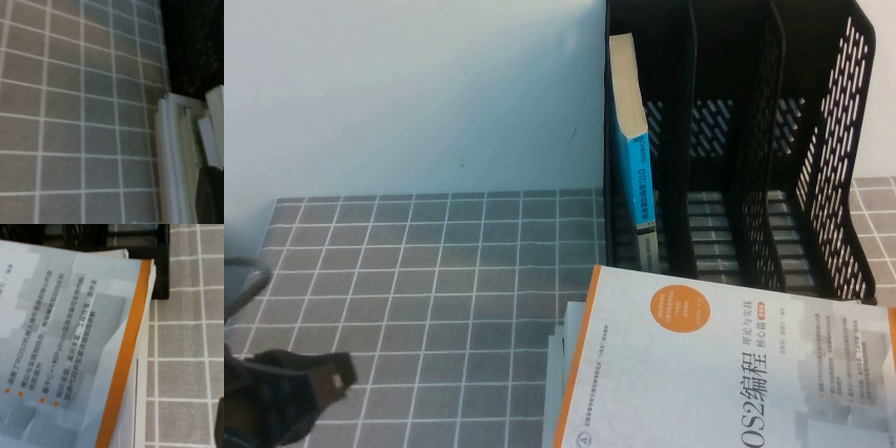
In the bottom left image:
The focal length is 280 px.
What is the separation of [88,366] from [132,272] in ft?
0.219

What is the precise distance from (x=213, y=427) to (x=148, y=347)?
0.320 ft

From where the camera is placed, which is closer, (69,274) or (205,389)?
(69,274)

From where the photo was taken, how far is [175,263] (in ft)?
1.073

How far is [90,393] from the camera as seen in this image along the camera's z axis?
0.548ft

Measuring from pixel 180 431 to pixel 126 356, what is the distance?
0.132 m

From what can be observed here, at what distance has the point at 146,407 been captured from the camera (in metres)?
0.273

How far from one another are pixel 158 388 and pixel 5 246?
182 mm

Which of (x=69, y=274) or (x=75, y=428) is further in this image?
(x=69, y=274)

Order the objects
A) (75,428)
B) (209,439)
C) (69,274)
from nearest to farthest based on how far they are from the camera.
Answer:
(75,428), (69,274), (209,439)

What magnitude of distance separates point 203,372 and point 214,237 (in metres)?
0.164

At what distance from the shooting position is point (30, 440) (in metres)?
0.165

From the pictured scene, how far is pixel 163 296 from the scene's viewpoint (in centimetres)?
30.5

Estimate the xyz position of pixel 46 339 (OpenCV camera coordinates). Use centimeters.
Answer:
(-4.2, 0.3, 18.5)

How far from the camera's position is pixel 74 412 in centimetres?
16.5

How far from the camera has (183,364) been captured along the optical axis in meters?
0.282

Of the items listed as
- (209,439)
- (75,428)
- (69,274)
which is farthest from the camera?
(209,439)

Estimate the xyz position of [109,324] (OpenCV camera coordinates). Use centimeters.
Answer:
(-0.2, -0.7, 17.9)

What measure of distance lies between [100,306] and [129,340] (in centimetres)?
3.2

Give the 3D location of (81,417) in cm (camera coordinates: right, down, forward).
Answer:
(-1.8, 4.7, 16.4)

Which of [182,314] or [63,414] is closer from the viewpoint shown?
[63,414]

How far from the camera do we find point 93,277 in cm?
19.2

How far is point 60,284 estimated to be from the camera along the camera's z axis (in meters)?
0.196
